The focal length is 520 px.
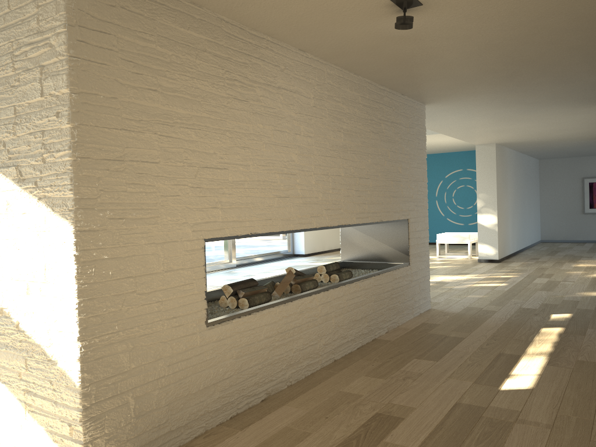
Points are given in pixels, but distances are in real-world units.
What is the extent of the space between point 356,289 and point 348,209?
57 cm

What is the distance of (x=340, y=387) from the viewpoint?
2886 millimetres

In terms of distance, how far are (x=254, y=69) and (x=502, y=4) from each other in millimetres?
1255

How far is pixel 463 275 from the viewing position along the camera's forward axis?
712cm

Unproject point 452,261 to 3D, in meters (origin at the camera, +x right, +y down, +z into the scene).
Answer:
(2.64, 0.77, 8.83)

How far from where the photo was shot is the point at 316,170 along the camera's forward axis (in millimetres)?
3219

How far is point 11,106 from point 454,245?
36.5ft

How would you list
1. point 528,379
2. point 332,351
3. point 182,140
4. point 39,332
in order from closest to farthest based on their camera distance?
1. point 39,332
2. point 182,140
3. point 528,379
4. point 332,351

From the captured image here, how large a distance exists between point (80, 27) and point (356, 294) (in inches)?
97.7

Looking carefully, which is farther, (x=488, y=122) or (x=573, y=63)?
(x=488, y=122)

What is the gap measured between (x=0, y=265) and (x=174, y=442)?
3.38 feet

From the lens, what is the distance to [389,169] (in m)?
4.19

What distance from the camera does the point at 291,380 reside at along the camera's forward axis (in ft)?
9.64

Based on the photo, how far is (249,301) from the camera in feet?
9.98

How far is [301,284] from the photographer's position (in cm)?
354

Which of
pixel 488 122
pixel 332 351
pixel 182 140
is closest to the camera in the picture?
pixel 182 140

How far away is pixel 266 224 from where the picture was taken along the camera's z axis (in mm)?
2774

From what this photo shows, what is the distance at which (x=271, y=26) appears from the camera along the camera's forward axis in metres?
2.67

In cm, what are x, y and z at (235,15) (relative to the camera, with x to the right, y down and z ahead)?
(-30, -98, 250)

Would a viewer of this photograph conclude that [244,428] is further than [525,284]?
No

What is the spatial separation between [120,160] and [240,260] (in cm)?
724

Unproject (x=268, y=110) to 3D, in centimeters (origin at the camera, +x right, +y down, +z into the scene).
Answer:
(-16, -58, 281)

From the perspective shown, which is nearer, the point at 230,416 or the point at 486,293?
the point at 230,416
